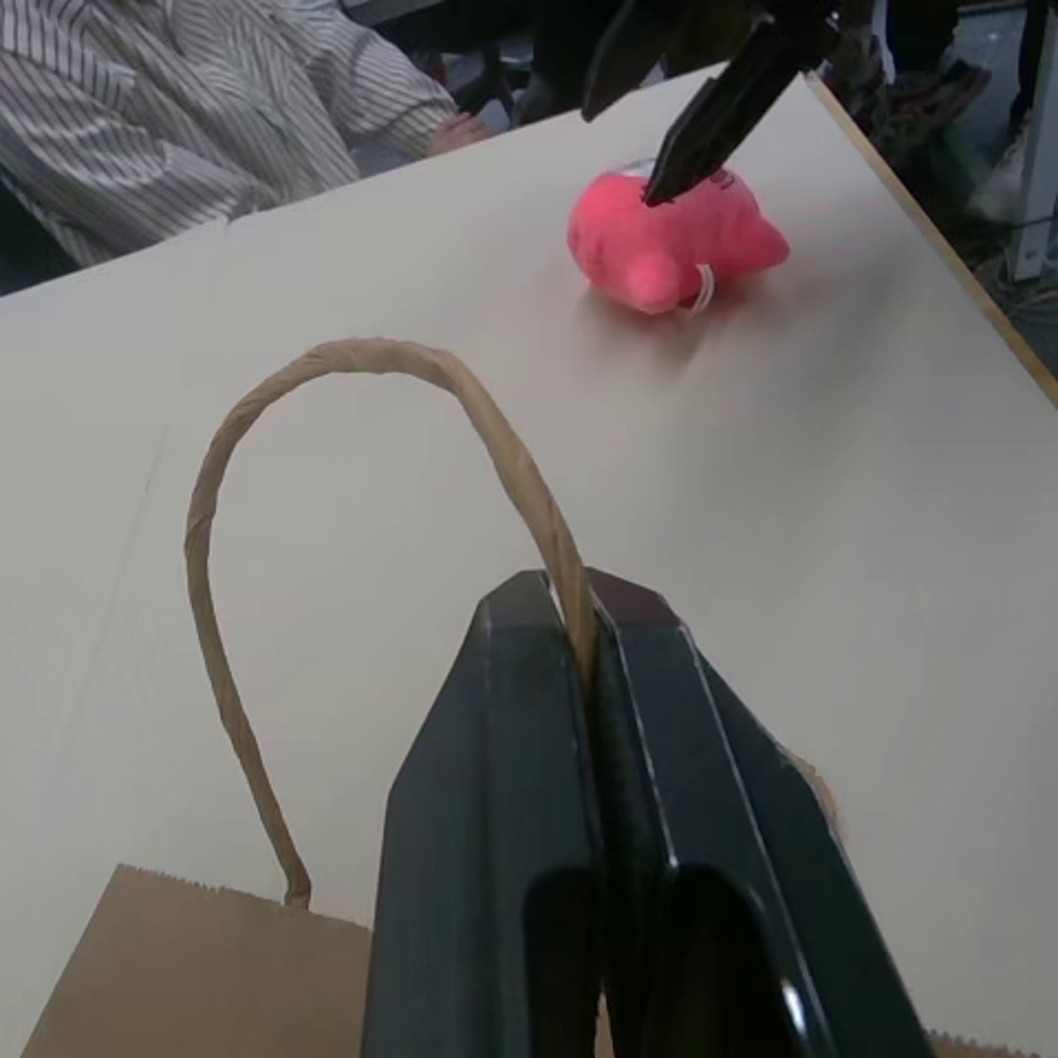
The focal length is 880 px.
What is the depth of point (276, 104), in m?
1.00
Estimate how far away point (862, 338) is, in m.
0.39
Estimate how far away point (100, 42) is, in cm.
88.3
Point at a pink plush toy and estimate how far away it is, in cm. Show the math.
Pixel: (655, 258)
Edge pixels: (590, 276), (747, 187)
Size in the image = √((747 - 590)² + (276 - 187)²) = 180 px
Physical size ≈ 7.9 cm
Depth = focal length · physical size / size in the image = 880 · 7.9 / 180 = 38.6 cm
